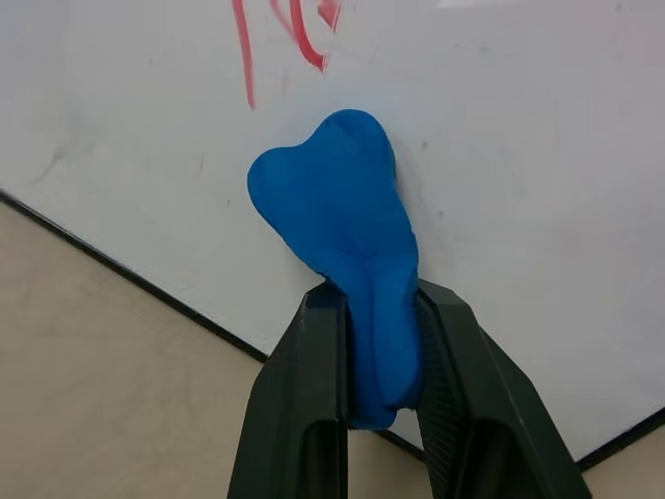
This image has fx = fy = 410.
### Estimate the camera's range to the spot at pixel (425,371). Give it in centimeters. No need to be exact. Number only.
7

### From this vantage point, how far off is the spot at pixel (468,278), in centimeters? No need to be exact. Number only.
11

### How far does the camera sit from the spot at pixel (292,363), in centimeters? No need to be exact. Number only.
7

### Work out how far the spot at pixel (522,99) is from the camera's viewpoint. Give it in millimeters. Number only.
90

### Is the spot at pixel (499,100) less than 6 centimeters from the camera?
No

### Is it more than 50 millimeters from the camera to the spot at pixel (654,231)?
Yes

